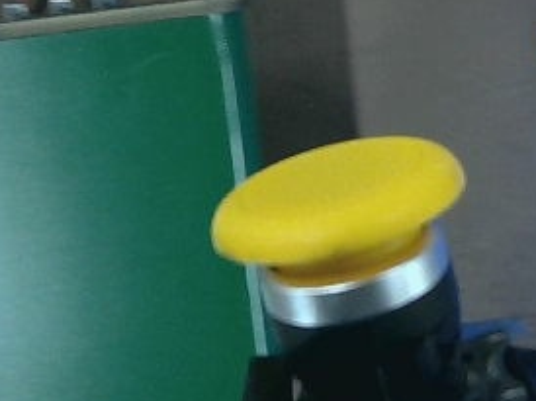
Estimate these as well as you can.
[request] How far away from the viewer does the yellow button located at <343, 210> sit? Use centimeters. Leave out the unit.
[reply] 13.8
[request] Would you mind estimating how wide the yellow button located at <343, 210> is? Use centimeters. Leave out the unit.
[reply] 4.1
